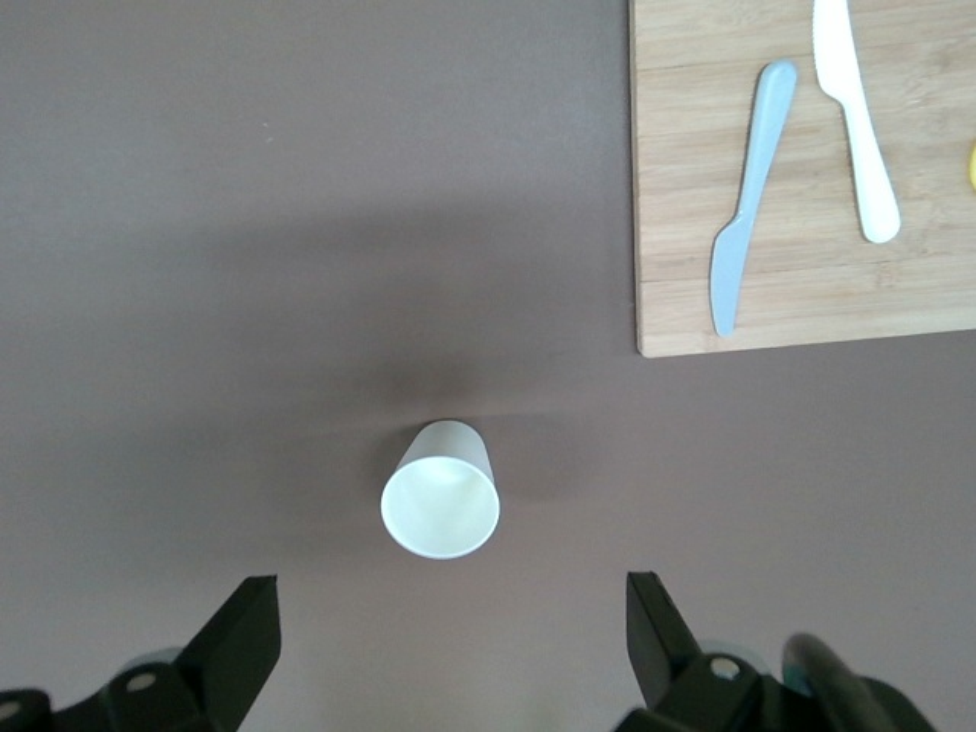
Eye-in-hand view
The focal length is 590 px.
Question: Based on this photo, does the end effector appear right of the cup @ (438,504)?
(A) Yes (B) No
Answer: A

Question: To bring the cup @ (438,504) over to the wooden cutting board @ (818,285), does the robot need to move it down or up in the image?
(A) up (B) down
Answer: A

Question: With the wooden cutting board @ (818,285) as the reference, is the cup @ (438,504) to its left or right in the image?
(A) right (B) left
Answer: B

